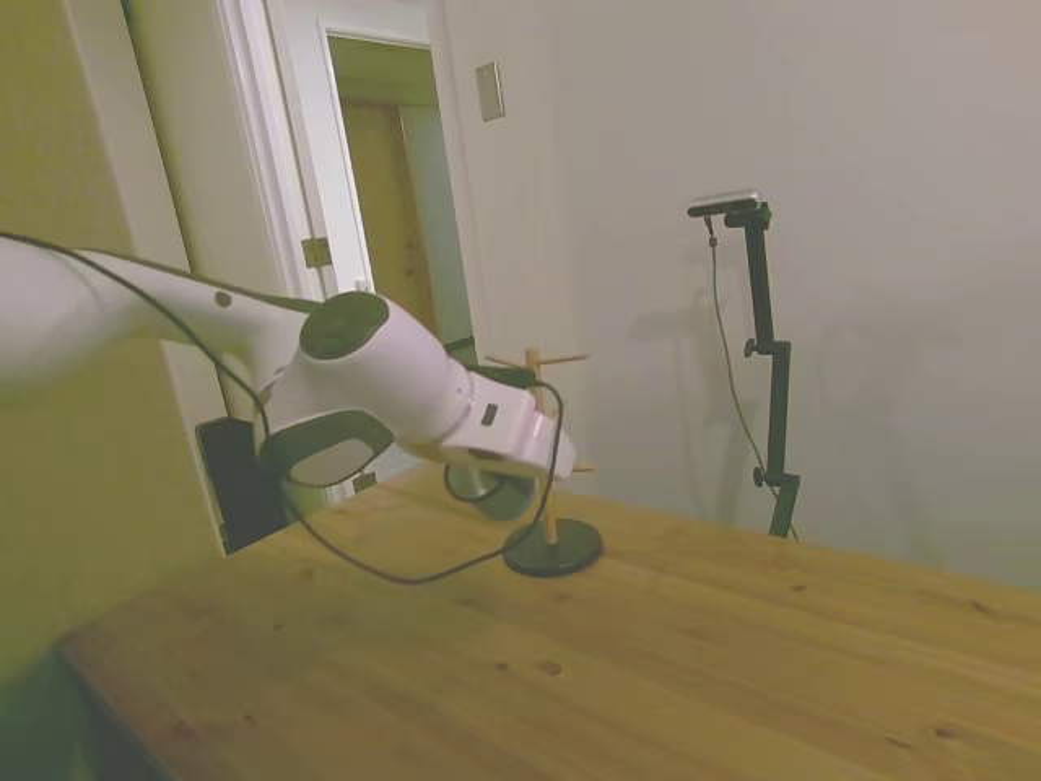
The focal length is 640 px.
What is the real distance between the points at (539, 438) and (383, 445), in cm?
14.0
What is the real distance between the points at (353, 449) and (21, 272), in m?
0.239
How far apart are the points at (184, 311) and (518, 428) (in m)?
0.287
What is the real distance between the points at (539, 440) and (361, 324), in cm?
19.3
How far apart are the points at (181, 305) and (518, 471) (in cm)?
32.7
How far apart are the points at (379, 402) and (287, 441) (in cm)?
7.7
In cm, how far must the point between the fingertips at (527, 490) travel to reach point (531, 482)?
2.1
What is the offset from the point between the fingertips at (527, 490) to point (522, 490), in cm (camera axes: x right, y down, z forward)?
-0.6, -0.5, -3.4
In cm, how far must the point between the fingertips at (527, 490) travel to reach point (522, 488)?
3.9
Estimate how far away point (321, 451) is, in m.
0.497
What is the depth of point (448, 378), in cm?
53.6
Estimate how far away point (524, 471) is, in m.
0.616
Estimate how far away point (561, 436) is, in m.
0.595
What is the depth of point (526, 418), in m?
0.560
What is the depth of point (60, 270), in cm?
40.0
